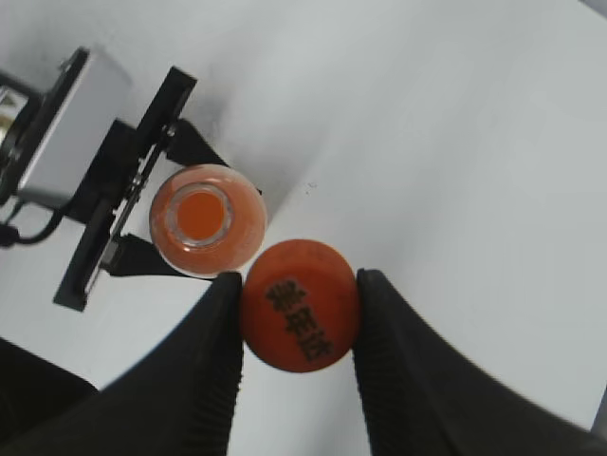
(1) ok so the surface at x=142, y=408 and the surface at x=292, y=128, which one is further away from the camera in this shot
Format: JSON
Solution: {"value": "surface at x=292, y=128"}
(2) how far away is the surface at x=412, y=374 from the camera in this shot
(Unit: cm) Format: JSON
Solution: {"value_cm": 7.4}
(3) what is distance between the surface at x=142, y=408 and the surface at x=112, y=41
(Unit: cm) Format: JSON
Solution: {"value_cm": 44.3}
